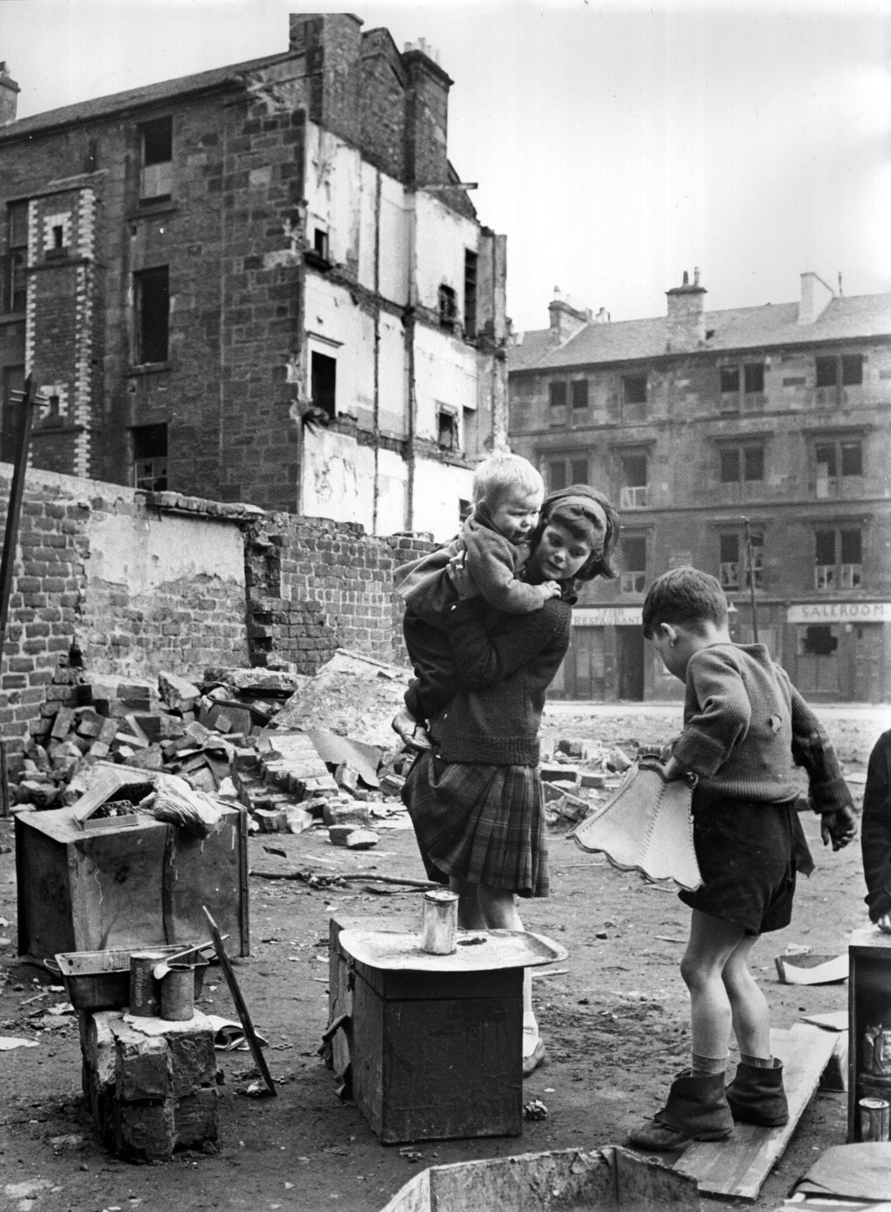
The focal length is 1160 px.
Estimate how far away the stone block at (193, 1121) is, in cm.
326.6
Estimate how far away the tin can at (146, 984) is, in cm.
339.1
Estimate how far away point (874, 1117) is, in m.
3.088
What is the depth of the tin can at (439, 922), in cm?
328.3
